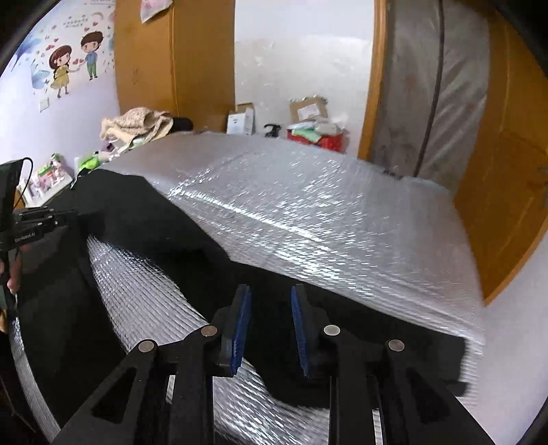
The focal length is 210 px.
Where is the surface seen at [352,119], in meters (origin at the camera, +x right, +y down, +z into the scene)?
(0.478, -0.689, 1.070)

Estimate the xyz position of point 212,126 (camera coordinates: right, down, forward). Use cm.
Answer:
(-40.9, -73.6, 126.1)

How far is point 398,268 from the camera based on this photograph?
239 millimetres

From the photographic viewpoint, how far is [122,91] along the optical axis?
1048mm

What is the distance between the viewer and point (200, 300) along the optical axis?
19.5 centimetres

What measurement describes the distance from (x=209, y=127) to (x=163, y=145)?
89.1 cm

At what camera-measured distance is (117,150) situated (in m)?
0.726

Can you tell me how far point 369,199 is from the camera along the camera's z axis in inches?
13.89

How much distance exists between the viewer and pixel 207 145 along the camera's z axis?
48.9cm

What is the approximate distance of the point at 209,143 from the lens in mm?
498

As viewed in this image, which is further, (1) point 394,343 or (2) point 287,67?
(2) point 287,67

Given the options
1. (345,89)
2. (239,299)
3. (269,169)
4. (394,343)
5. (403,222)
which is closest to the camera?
(394,343)

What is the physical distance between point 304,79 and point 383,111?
0.550 m

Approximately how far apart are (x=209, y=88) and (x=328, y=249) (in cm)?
133.7

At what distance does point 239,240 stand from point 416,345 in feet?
0.783

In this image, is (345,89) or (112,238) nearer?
(112,238)

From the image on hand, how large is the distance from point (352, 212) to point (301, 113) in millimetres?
1018

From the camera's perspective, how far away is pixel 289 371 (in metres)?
0.150

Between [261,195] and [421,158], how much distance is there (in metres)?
1.433

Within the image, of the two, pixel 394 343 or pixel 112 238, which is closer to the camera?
pixel 394 343

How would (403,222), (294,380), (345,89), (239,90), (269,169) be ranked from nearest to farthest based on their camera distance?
(294,380) < (403,222) < (269,169) < (345,89) < (239,90)

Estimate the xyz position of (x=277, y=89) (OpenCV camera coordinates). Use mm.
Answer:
(36, -976, 1173)

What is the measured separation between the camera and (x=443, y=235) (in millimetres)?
294
